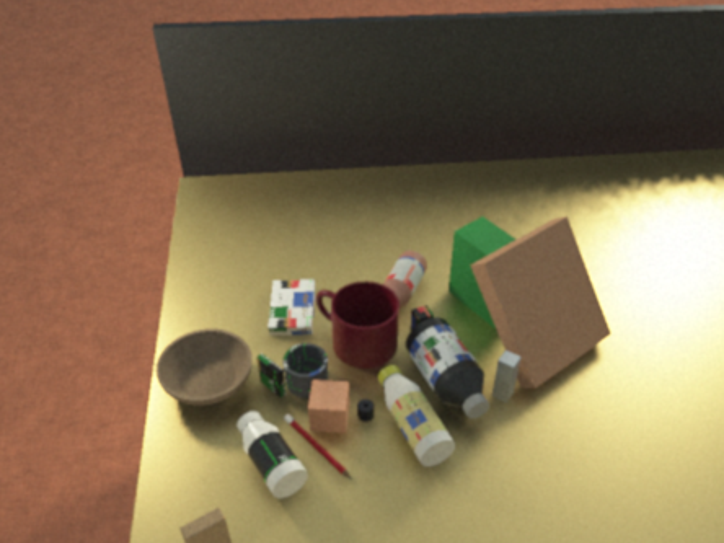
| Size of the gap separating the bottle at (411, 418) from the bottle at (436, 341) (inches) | 0.6 inches |
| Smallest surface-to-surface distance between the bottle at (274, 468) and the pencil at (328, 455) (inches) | 1.1 inches |
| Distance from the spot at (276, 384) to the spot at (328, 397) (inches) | 3.1 inches |
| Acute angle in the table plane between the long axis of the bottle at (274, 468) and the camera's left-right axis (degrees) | 57° |
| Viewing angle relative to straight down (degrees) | 48° |
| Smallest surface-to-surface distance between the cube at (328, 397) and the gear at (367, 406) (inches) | 0.5 inches |
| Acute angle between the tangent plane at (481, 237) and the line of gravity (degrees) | 89° |
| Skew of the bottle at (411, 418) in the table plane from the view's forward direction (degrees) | 24° |
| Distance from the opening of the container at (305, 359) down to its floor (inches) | 1.5 inches |
